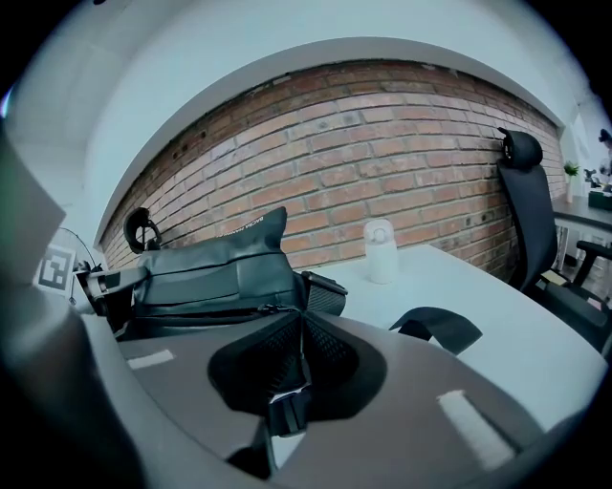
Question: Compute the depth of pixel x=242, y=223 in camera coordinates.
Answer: 0.489 metres

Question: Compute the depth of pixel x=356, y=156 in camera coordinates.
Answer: 0.387 metres

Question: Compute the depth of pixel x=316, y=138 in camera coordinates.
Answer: 0.391 metres

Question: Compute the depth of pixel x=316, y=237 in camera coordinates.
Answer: 0.463 metres

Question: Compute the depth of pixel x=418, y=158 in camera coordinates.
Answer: 0.354 metres

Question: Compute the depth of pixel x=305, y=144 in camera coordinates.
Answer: 0.400 metres

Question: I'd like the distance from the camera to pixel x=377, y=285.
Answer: 0.294 metres

